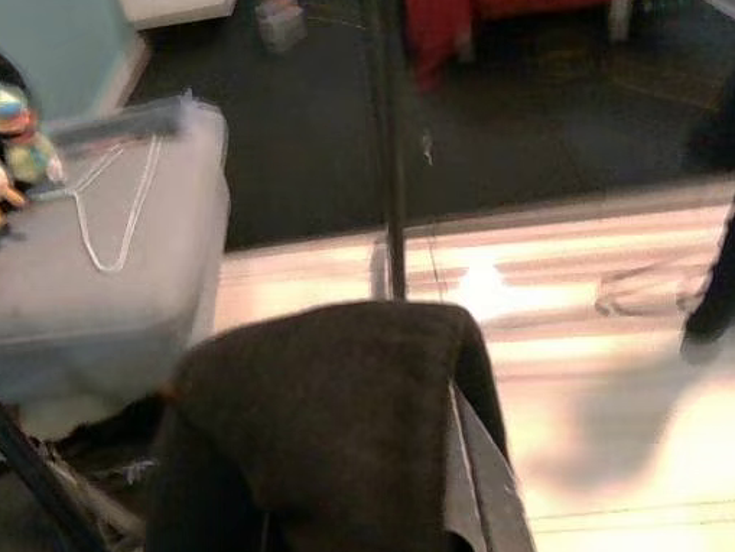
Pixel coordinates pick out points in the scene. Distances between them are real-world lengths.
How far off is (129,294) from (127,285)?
1.3 centimetres

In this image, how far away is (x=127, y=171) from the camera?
3.043 ft

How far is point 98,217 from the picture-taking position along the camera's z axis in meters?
0.847

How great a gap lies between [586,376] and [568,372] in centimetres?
2.9

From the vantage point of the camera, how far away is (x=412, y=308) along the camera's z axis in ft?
0.311

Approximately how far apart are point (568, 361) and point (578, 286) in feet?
0.580

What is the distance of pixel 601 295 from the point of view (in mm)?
1082

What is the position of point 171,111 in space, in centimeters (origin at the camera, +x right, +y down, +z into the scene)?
(-34.2, -28.5, 101.3)

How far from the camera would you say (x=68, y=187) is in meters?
0.904

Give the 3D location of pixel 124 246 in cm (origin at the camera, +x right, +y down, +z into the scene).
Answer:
(-33.4, -4.1, 79.8)

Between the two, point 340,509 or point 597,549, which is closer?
point 340,509

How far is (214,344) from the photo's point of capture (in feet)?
0.352

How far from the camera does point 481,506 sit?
7.3 cm

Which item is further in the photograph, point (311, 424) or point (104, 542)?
point (104, 542)

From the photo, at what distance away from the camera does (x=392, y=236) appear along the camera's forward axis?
0.970 metres

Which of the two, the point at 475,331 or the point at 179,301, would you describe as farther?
the point at 179,301

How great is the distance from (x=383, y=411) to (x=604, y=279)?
3.654 ft

